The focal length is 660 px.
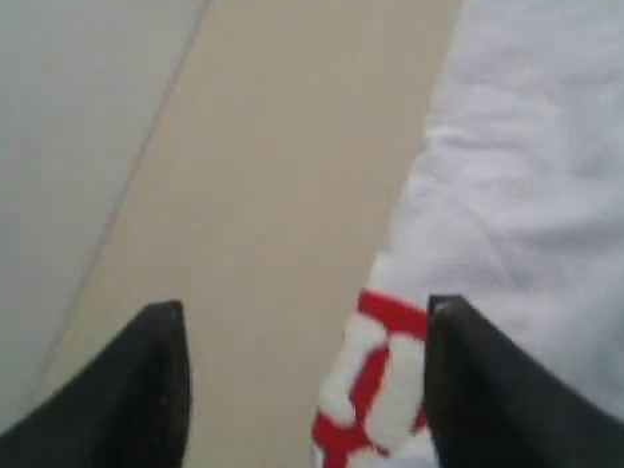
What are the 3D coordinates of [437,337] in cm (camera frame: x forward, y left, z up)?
(10.9, -2.0, -1.6)

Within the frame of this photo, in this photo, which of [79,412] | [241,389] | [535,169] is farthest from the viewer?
[241,389]

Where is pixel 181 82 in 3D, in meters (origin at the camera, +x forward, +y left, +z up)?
(0.473, 0.096, 0.111)

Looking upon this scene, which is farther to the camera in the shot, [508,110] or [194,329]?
[194,329]

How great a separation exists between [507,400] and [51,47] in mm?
397

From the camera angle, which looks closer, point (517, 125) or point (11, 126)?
point (517, 125)

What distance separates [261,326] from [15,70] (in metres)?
0.217

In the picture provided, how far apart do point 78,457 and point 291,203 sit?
304mm

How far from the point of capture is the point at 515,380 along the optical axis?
89 millimetres

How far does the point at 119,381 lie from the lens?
89 millimetres

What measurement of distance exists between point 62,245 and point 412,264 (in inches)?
10.75

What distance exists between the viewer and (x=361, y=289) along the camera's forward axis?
12.93 inches

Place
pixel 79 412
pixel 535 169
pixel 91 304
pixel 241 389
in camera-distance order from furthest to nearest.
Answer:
pixel 91 304 → pixel 241 389 → pixel 535 169 → pixel 79 412

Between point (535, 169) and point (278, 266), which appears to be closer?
point (535, 169)

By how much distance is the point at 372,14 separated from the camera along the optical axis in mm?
370

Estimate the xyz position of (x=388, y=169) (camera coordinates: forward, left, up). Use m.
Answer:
(0.336, -0.039, 0.033)

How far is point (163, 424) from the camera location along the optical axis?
0.104 m

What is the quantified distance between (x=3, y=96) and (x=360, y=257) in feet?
0.786

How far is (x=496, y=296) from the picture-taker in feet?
0.847

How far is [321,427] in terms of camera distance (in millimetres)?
322

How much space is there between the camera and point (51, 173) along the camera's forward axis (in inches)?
16.97

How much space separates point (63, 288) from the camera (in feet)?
1.528

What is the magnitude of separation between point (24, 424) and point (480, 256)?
0.693 feet
